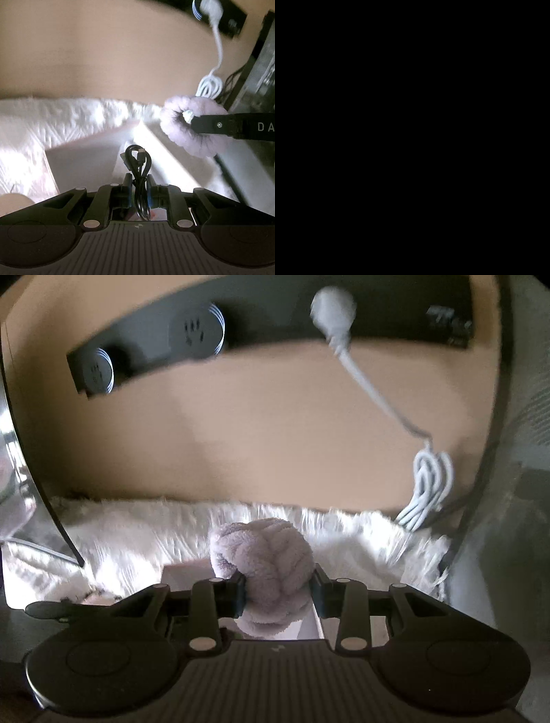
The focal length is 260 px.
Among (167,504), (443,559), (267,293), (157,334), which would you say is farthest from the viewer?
(167,504)

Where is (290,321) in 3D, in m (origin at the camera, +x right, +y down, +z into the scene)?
(0.009, -0.169, 0.185)

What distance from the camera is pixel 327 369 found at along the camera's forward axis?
22.5 centimetres

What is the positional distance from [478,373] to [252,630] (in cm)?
30.4

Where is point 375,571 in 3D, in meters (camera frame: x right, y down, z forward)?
(0.129, 0.084, 0.327)

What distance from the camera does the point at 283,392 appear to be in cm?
25.1

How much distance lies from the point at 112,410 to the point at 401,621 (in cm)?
40.1

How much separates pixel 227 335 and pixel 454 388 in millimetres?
232

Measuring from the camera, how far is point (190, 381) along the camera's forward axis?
25.7cm

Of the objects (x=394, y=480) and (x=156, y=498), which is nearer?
(x=394, y=480)

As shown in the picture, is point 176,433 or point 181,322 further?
point 176,433

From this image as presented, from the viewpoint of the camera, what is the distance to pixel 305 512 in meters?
0.35

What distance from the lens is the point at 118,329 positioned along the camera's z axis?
0.662 ft

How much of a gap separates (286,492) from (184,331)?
234 mm

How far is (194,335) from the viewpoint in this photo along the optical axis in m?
0.19

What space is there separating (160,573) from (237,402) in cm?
27.3

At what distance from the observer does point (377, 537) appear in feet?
1.05

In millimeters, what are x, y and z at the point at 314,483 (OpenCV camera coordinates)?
(43, -34, 324)

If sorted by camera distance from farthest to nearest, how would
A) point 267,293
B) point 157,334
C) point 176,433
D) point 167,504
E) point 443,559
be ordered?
1. point 167,504
2. point 176,433
3. point 443,559
4. point 157,334
5. point 267,293

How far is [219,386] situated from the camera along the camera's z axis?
25.6cm

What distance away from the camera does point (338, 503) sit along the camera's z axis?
338mm

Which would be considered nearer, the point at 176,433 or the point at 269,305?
the point at 269,305

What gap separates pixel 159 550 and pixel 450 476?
0.39 m
